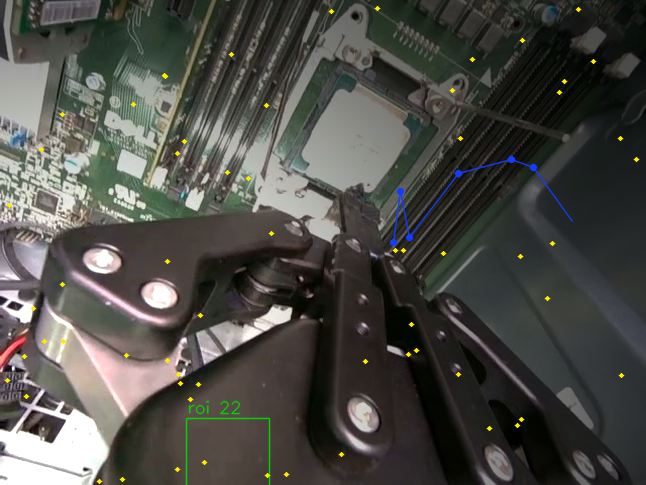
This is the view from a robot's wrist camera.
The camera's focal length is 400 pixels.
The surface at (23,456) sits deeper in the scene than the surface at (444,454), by 14.1 centimetres.
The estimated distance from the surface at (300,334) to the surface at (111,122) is 16.8 centimetres.
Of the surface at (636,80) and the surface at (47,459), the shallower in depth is the surface at (636,80).
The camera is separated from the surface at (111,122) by 19.6 centimetres.
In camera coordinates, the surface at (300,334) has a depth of 8.5 centimetres.
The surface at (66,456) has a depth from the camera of 21.5 centimetres.
